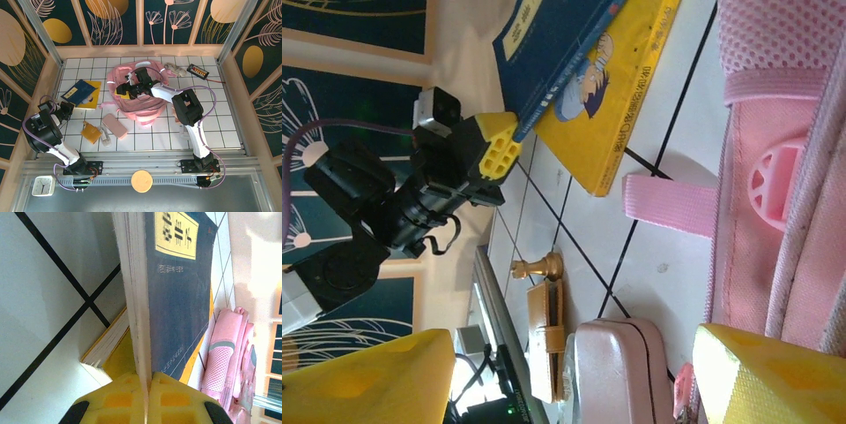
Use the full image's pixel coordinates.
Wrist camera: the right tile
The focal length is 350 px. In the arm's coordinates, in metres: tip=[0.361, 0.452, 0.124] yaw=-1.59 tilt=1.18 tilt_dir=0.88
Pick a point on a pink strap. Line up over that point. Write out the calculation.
Pink strap: pixel (671, 205)
Spot straight below the gripper: (804, 313)
Error right in the image ~ -0.056 m
Error up in the image ~ 0.054 m
Image right, in the arm's axes = (cos(yaw), sin(yaw)) = (cos(-1.59), sin(-1.59)) = (-0.019, -1.000)
Image up, in the arm's axes = (-sin(yaw), cos(yaw)) = (1.000, -0.019)
Move = error right * image right + error up * image up = -0.056 * (-0.019, -1.000) + 0.054 * (1.000, -0.019) = (0.055, 0.055) m
Target = tip + move = (0.361, 0.452) + (0.055, 0.055) = (0.416, 0.507) m
Distance to move = sqrt(0.055**2 + 0.055**2) = 0.078 m
Lined up to begin with (within 0.02 m)? 0.078 >= 0.02, so no
